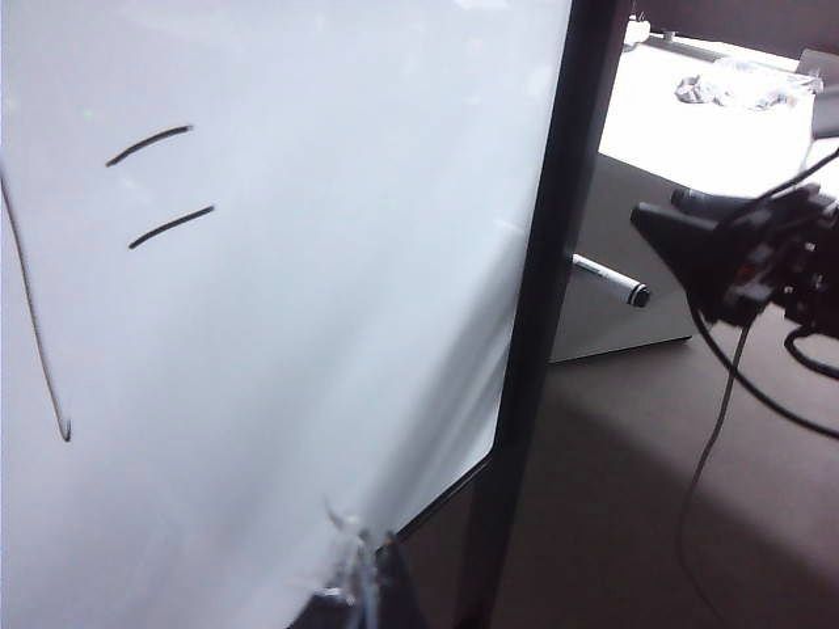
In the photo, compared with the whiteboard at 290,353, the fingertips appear lower.
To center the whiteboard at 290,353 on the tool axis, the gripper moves 55 millimeters to the left and 64 millimeters down.
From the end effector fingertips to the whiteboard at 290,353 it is 180 millimeters.
